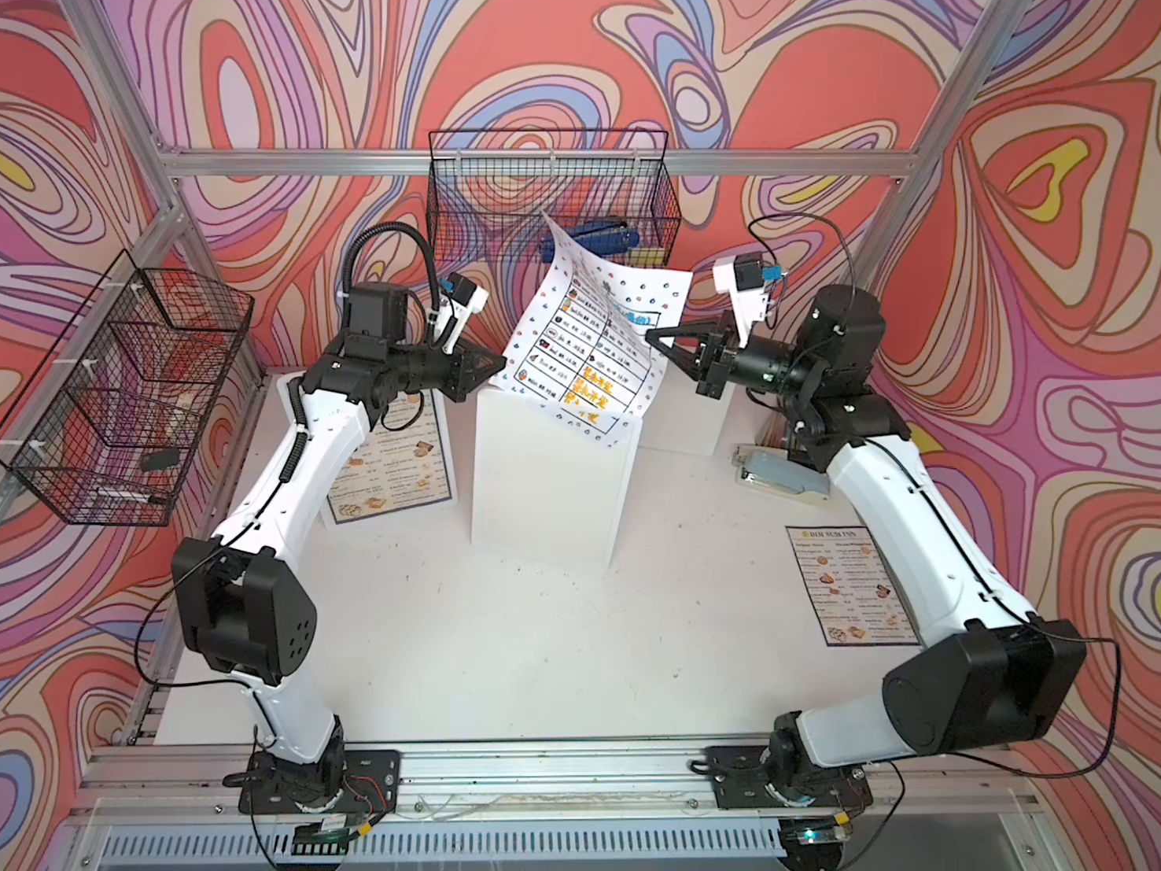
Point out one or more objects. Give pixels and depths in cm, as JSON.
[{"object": "yellow item in basket", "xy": [643, 254], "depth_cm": 85.6}]
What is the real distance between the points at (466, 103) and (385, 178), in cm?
18.4
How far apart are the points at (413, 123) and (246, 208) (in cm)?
32.6
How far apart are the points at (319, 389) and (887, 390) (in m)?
0.960
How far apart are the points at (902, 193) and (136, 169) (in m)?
1.216
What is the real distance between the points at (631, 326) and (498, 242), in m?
0.453
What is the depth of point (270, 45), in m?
0.807
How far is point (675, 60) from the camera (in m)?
0.831
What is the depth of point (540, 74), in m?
0.836
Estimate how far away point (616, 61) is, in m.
0.834
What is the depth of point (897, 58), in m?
0.812
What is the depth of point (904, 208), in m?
0.958
